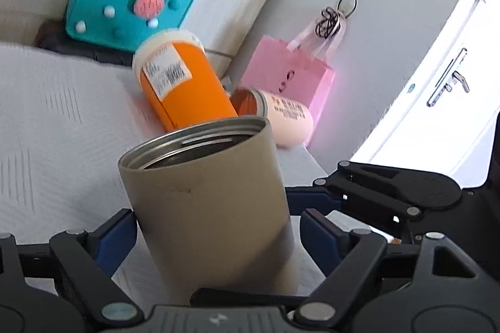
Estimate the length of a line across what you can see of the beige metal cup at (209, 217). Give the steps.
Actual span ≈ 6.4 cm
Edges: (142, 232), (286, 200)
Span in pixels = √((286 - 142)² + (232 - 200)²) = 148 px
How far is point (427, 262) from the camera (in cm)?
7.4
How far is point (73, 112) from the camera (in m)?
0.277
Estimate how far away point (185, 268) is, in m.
0.131
